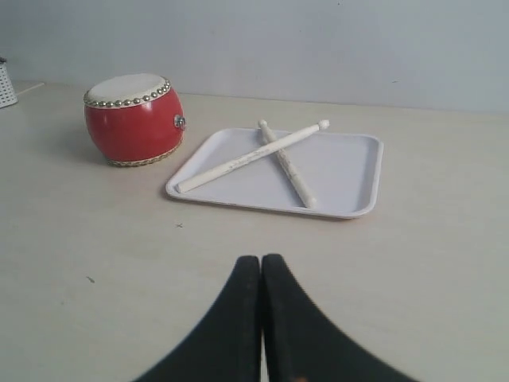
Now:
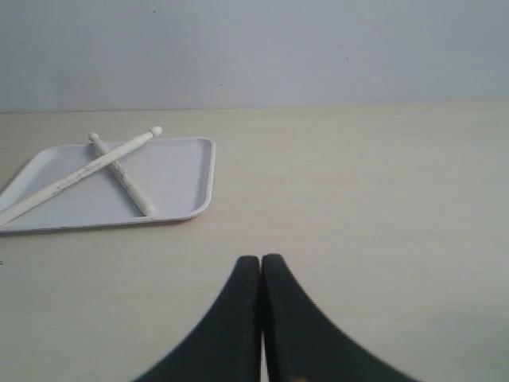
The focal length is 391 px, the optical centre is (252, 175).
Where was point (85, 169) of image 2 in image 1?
[255, 153]
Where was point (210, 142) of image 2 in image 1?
[377, 141]
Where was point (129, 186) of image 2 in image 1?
[293, 175]
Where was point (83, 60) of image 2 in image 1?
[263, 50]
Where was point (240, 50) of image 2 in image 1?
[427, 46]
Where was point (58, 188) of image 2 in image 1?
[231, 167]
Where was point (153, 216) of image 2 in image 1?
[315, 209]
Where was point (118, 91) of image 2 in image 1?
[289, 81]
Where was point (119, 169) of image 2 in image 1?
[285, 157]
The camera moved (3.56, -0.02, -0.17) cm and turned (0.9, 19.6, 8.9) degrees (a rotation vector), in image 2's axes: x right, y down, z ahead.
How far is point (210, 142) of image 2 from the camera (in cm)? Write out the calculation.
Same point in image 1: (377, 141)
Lens distortion: small
Without the rotation = (377, 141) rotated by (-0.9, -19.6, -8.9) degrees = (234, 141)
Shift in x = 234 - 210 = 24 px
Pixels from centre = 234 - 252 = -18 px
Depth = (focal length * move right - pixels from centre * move ahead) / shift = (391 * 3.56 - (-18) * (-0.17)) / 24 = (1391.96 - 3.06) / 24 = 1388.9 / 24 = 57.9 cm
